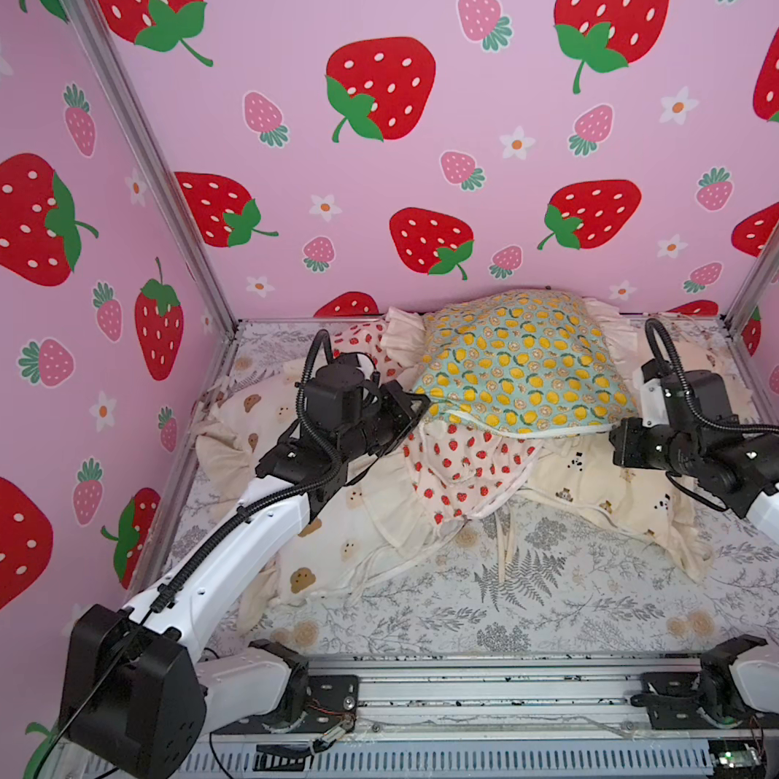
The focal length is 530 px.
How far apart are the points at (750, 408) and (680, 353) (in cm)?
19.5
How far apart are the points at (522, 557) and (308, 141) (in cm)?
81.9
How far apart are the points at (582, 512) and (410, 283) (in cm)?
61.1
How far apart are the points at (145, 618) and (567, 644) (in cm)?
60.9
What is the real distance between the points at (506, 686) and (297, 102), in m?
0.99
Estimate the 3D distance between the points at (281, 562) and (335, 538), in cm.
8.7
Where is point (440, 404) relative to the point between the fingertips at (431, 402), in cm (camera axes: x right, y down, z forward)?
1.3, 0.3, 0.1
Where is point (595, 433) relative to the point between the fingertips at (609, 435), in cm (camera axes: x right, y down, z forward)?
-2.0, -0.2, 0.4
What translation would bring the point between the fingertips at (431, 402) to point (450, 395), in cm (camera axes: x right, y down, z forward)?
2.8, -0.9, 1.0
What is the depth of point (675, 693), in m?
0.76
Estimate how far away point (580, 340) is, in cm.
94.0
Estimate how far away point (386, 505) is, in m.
0.87
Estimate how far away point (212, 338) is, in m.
1.23
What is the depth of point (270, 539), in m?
0.52
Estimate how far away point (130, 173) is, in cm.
91.8
